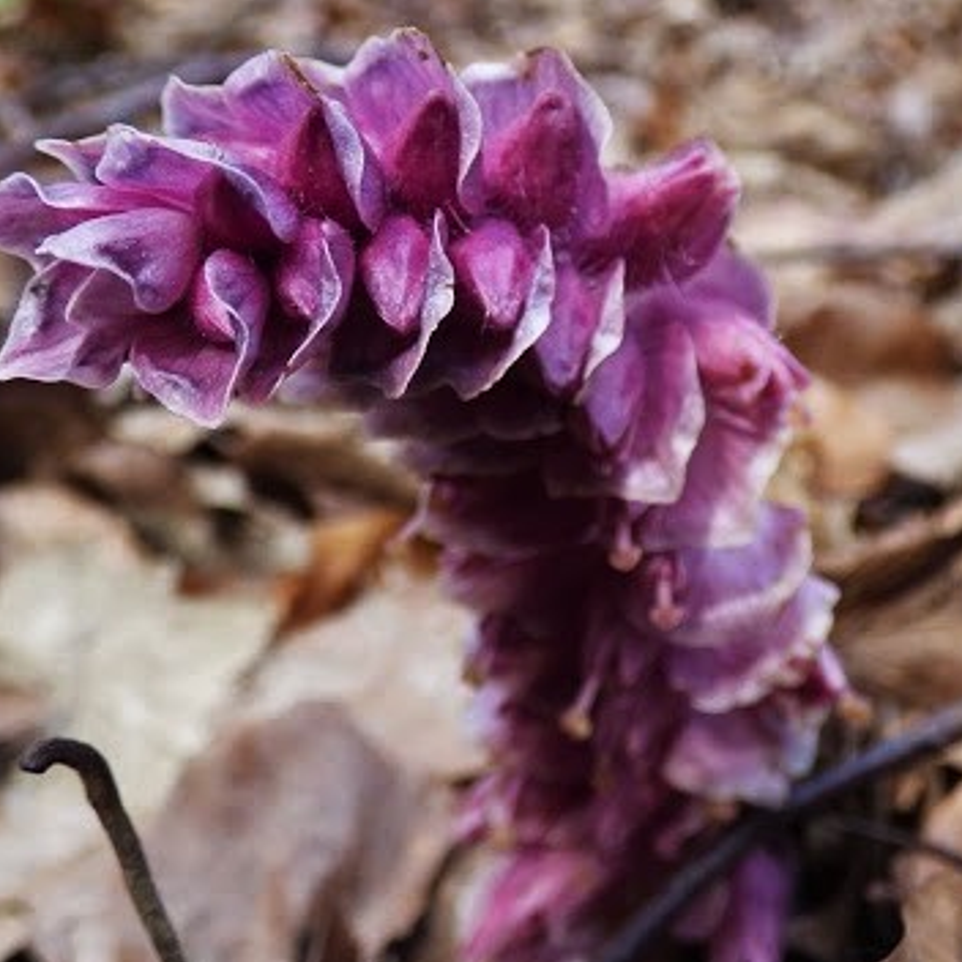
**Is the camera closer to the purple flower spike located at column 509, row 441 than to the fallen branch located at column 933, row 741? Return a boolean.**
True

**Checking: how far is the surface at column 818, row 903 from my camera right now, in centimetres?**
22.1 cm.

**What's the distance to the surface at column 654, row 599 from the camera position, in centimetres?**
18.4 cm.

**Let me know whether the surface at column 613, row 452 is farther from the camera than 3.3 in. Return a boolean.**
True

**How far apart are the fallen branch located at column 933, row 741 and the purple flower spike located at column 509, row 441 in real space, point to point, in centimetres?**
6.1 cm.

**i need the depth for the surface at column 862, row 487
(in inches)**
11.4 in.

